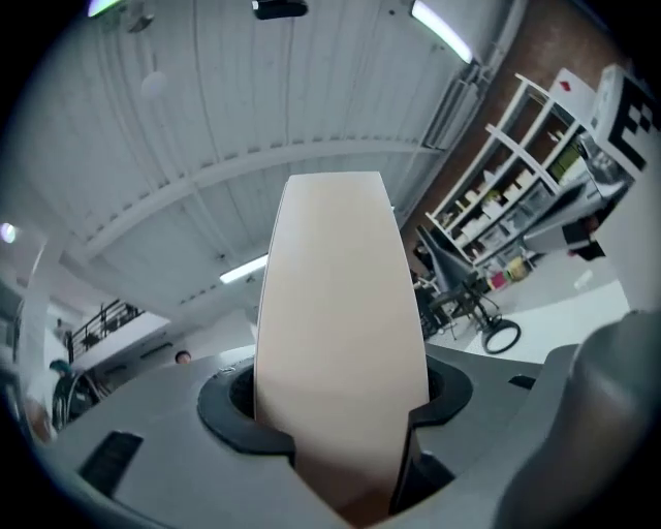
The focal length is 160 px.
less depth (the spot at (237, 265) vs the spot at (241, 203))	The spot at (241, 203).
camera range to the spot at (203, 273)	217 cm.
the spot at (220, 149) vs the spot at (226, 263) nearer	The spot at (220, 149).
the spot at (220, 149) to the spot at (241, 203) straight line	71 cm.
